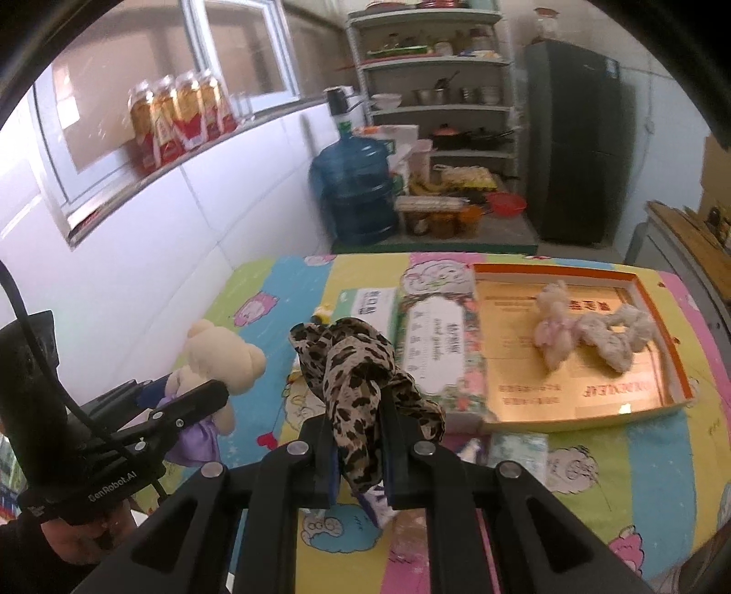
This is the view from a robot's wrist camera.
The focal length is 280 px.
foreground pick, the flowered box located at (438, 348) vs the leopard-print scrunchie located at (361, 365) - The leopard-print scrunchie.
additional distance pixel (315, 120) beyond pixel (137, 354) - 55 cm.
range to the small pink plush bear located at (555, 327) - 24 cm.
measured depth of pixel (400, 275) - 42 cm.
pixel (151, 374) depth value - 36 cm.
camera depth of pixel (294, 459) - 7 cm.
